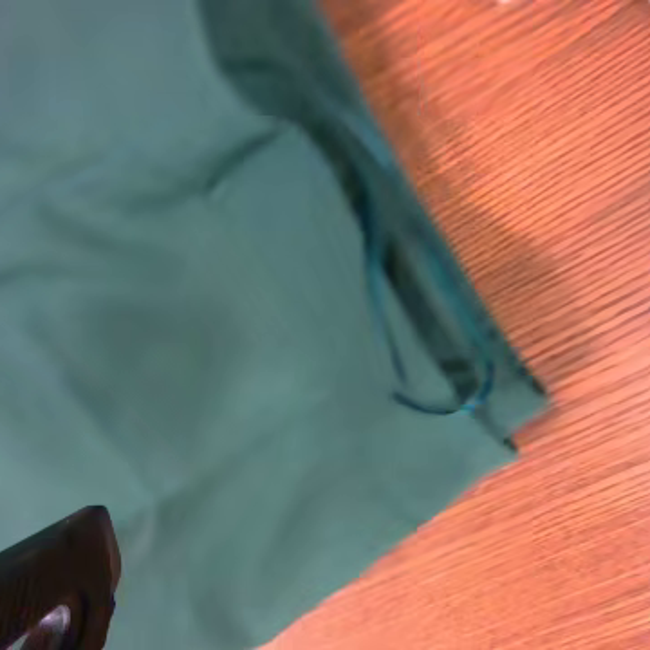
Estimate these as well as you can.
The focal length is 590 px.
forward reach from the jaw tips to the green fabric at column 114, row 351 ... 12 centimetres
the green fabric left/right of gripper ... left
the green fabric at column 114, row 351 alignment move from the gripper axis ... left by 11 centimetres, down by 3 centimetres
